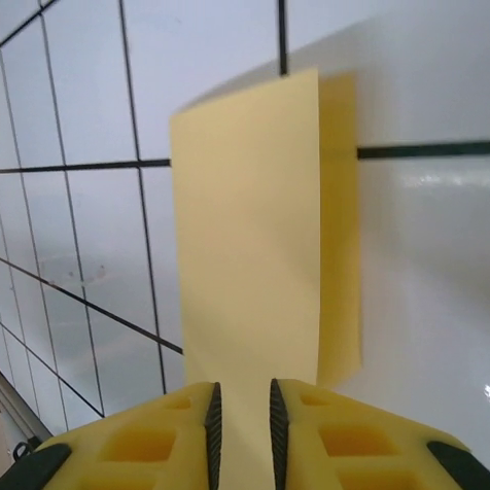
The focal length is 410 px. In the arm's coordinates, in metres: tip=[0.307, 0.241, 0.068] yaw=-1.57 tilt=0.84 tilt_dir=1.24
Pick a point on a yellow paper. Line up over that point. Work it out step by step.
Yellow paper: pixel (254, 220)
Going straight down, the gripper lands at: (374, 328)
Error right in the image ≈ -0.044 m
Error up in the image ≈ 0.032 m
Image right, in the arm's axes = (cos(yaw), sin(yaw)) = (cos(-1.57), sin(-1.57)) = (0.001, -1.000)
Image up, in the arm's axes = (-sin(yaw), cos(yaw)) = (1.000, 0.001)
Move = error right × image right + error up × image up = -0.044 × (0.001, -1.000) + 0.032 × (1.000, 0.001) = (0.032, 0.044) m
New position = tip + move = (0.307, 0.241) + (0.032, 0.044) = (0.339, 0.285) m
Distance to move = √(0.032² + 0.044²) = 0.054 m
Lined up before moving (within 0.02 m)? 0.054 ≥ 0.02, so no
